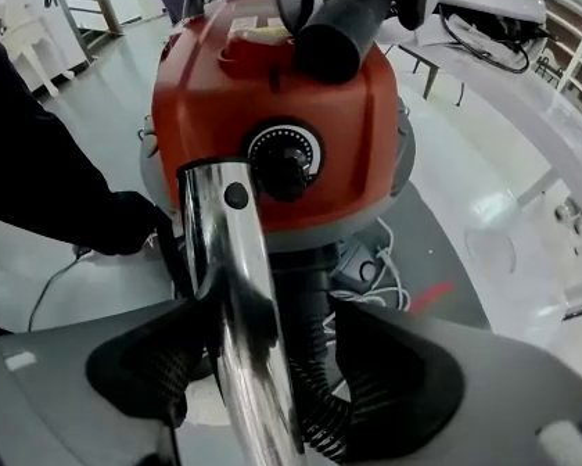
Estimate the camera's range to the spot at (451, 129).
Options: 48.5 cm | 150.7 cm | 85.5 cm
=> 85.5 cm
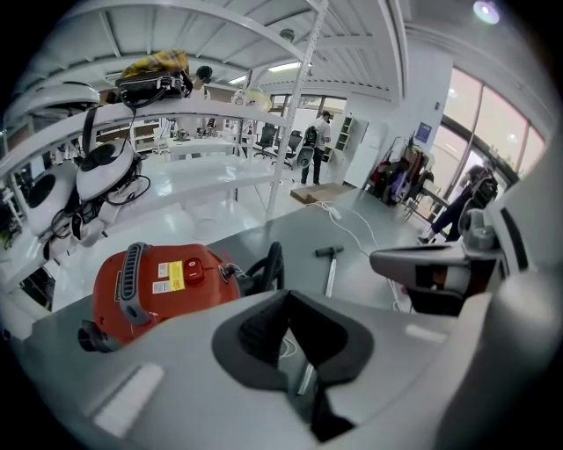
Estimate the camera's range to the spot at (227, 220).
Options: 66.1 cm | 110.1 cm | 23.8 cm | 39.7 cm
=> 110.1 cm
